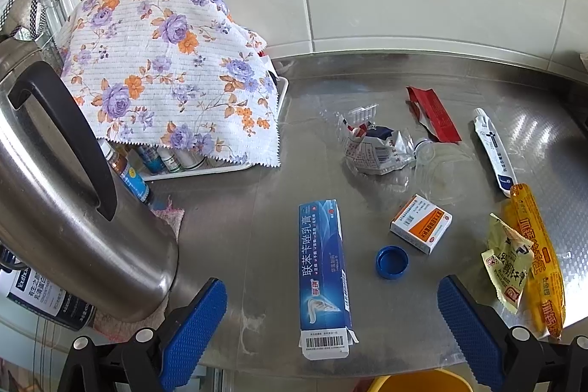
One statement says the floral cloth seen at (163,69) is right of the image centre; another says it is left. Which should be rejected, the second or the first?

the first

Suppose a robot drags the floral cloth seen at (163,69) a little to the left. Relative to the image, is that toward the centre or away from the centre?

away from the centre

